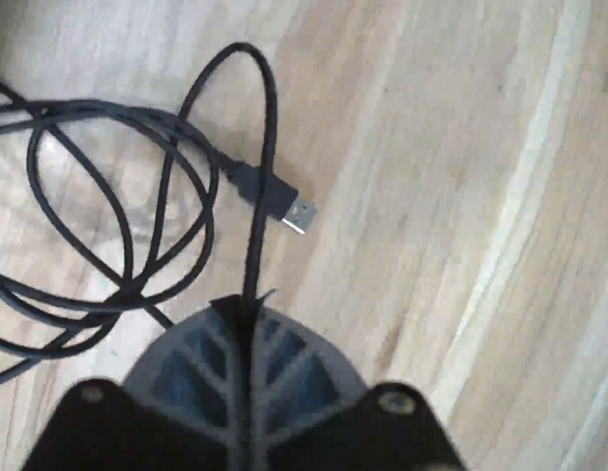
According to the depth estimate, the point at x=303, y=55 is 7 inches from the camera.
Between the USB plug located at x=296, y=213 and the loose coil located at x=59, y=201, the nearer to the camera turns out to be the loose coil.
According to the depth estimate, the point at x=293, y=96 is 7 inches from the camera.
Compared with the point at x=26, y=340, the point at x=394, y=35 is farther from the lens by 1 inch.
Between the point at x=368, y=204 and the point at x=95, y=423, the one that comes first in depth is the point at x=95, y=423.
